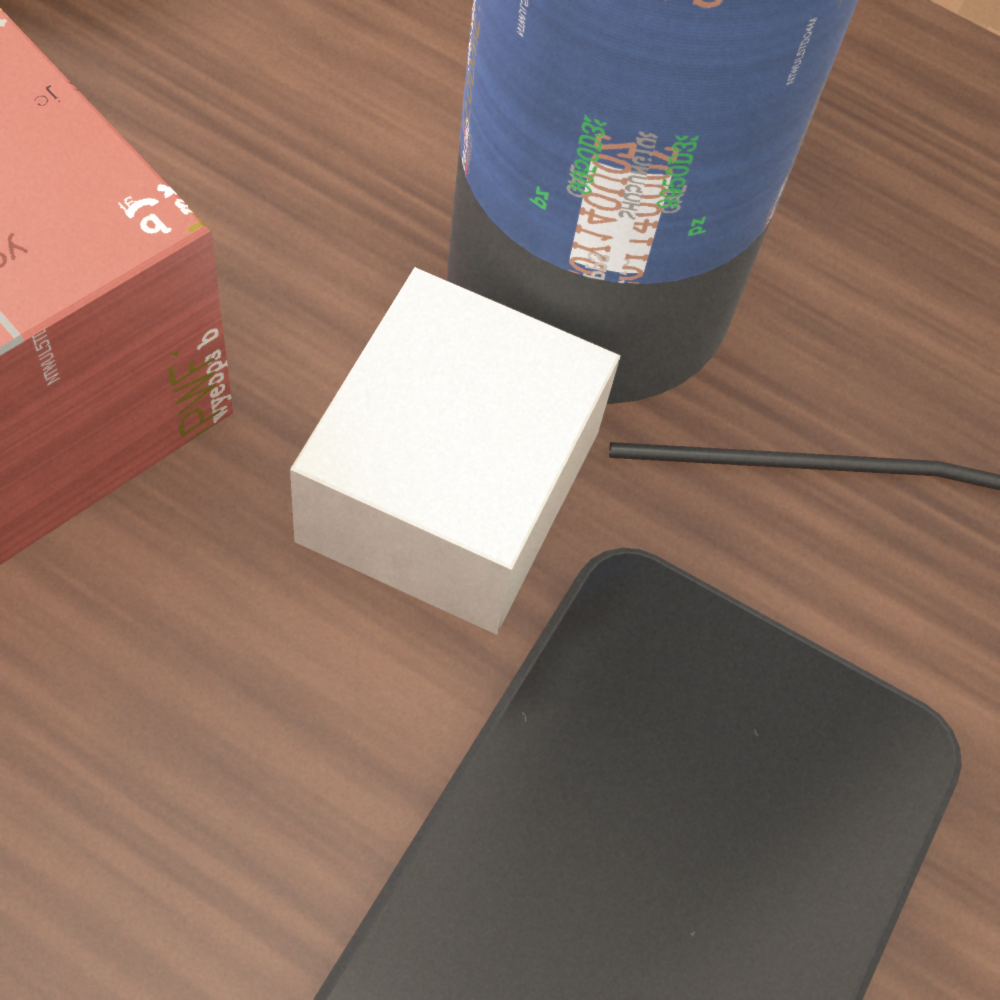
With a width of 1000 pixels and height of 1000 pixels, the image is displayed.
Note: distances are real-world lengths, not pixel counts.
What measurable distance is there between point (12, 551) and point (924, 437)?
0.18 metres

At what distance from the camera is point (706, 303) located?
0.28 meters

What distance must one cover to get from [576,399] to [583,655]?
4.5 centimetres

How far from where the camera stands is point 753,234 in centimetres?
26.7

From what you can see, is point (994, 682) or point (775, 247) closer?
point (994, 682)

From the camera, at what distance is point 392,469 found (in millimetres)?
255

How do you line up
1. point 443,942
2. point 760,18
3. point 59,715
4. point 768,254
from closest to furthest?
point 760,18
point 443,942
point 59,715
point 768,254

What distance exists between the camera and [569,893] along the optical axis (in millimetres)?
244

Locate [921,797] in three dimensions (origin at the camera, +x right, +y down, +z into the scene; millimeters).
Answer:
(72, 51, 258)

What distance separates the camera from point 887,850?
25.3 centimetres

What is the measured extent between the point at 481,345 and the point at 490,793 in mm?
78

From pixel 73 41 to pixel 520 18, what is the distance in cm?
14.6

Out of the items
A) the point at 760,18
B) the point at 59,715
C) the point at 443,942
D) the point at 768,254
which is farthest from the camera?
the point at 768,254

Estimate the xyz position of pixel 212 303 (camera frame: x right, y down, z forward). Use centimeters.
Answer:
(-4.9, -3.3, 25.6)

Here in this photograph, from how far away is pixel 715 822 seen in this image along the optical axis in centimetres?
25.2

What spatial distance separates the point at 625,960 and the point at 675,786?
3.0 centimetres

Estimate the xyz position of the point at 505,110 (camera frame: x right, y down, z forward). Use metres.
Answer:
(0.001, -0.063, 0.244)

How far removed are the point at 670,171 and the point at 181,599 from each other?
0.374 feet

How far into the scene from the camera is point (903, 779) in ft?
0.85

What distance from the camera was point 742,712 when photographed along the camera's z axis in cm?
26.2

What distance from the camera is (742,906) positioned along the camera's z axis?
0.807 ft

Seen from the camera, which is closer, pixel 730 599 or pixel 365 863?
pixel 365 863
